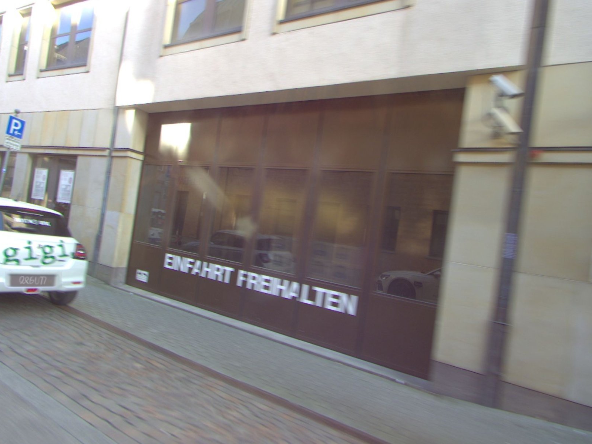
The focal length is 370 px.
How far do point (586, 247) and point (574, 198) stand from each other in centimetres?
56

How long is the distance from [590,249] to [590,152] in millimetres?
1044

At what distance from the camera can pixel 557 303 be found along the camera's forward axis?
167 inches

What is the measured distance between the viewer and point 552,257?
4.32m

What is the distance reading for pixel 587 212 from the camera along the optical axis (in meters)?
4.18

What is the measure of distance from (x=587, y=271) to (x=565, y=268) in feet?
0.65

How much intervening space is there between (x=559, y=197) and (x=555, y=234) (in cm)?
41

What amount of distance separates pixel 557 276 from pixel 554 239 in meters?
0.40

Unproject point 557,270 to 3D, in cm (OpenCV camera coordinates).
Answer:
(301, 54, 426)

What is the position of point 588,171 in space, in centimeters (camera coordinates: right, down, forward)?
(331, -54, 424)

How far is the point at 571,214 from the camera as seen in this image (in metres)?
4.26

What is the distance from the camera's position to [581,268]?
4.18m

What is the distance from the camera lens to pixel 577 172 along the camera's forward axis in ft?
14.0

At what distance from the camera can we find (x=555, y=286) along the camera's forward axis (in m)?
4.25

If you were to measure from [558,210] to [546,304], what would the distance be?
106cm

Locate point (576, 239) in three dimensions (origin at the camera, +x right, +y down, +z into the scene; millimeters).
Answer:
(3186, 198, 4235)

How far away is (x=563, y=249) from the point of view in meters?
4.27

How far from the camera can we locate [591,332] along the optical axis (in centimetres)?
405
